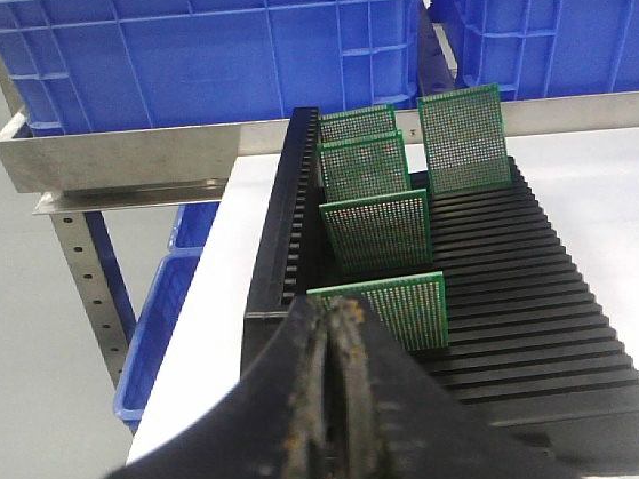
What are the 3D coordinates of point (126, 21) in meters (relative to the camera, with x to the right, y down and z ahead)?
(-0.178, -0.201, 0.511)

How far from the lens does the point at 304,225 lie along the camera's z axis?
0.30 metres

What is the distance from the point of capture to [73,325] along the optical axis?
60.38 inches

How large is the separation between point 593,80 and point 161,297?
743 millimetres

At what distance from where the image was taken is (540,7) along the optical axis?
0.50 m

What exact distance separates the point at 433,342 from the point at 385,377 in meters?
0.22

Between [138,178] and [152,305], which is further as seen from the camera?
[152,305]

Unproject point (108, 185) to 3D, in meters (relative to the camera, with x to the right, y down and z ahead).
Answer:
(-0.235, -0.060, 0.627)

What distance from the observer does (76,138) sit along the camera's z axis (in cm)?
58.8

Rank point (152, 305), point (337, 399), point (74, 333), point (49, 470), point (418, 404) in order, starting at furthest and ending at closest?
point (74, 333)
point (49, 470)
point (152, 305)
point (337, 399)
point (418, 404)

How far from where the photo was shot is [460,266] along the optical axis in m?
0.35

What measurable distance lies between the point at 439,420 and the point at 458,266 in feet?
0.96

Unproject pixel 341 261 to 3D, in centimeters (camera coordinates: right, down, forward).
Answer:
(1.4, 1.4, 35.7)

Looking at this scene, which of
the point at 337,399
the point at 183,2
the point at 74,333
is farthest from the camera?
the point at 74,333

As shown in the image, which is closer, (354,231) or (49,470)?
(354,231)

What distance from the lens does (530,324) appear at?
1.001 feet

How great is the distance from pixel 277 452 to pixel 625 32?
58.0 centimetres

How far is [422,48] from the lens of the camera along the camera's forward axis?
669mm

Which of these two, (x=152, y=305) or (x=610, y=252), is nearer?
(x=610, y=252)

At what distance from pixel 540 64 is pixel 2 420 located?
131.4 centimetres

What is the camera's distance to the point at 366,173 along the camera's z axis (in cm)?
38.8

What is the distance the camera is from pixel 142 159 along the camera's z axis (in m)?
0.60

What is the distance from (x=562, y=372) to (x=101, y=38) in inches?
18.93
